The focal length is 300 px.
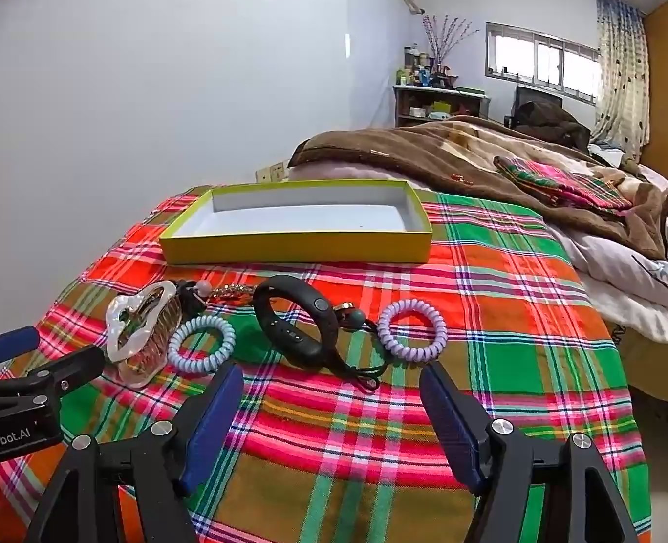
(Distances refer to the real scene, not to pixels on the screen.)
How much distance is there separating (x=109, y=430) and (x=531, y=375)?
0.958 feet

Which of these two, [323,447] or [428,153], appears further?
[428,153]

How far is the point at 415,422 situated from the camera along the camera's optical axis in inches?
5.98

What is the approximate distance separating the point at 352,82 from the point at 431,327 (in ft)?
6.231

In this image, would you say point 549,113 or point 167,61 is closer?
point 167,61

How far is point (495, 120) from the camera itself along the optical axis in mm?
2088

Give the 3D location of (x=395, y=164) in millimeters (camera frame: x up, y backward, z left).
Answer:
(214, -569, -123)

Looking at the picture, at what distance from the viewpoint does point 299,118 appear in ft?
4.594

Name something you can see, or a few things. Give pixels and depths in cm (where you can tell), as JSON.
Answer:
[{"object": "blue coil hair tie", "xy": [202, 345]}, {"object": "black wristband", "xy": [295, 323], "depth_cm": 22.0}, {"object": "purple coil hair tie", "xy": [412, 328]}]

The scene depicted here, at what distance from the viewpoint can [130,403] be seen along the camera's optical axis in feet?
0.513

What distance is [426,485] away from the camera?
119mm

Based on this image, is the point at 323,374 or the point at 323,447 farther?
the point at 323,374

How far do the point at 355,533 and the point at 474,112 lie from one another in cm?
254.6

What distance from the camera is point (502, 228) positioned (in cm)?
34.4

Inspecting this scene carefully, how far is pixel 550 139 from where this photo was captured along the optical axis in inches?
63.43

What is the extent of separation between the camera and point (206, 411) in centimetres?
7.7

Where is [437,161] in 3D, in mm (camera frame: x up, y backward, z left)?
(260, -640, -241)

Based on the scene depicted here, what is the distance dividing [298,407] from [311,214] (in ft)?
0.866
